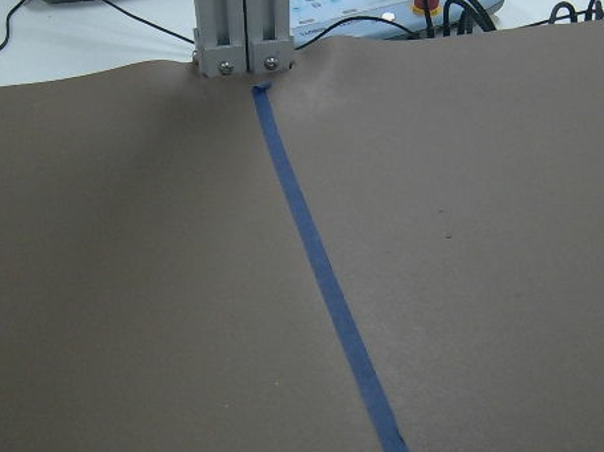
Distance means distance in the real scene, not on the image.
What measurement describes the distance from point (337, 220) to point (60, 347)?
0.150 m

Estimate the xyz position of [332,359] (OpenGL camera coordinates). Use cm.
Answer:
(1.3, -5.9, -26.7)

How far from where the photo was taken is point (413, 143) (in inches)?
15.27

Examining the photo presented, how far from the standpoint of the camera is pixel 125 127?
0.392 m

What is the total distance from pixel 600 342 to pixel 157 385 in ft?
0.655

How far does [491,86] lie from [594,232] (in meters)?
0.152

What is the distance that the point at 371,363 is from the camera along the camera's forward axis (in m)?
0.266

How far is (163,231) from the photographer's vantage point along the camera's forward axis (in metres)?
0.325

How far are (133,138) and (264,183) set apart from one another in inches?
3.58

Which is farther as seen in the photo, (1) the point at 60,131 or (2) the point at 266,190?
(1) the point at 60,131

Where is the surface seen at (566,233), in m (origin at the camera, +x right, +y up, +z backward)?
(0.144, -0.004, -0.329)

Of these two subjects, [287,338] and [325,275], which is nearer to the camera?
[287,338]

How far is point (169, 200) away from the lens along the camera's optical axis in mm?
343

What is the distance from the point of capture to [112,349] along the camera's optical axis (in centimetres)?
27.0

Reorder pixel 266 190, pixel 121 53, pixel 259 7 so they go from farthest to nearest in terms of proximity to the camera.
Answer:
pixel 121 53, pixel 259 7, pixel 266 190

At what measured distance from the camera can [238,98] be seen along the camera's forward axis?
42.0 centimetres

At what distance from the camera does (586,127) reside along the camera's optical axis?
405mm

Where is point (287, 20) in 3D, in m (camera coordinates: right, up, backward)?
(-0.010, 0.143, -0.438)

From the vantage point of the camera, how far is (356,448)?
236mm

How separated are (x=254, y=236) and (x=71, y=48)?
0.454 m

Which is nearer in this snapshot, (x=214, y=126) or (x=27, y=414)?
(x=27, y=414)

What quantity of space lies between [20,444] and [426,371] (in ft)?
0.543

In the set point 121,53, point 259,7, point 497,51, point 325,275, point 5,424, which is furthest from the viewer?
point 121,53
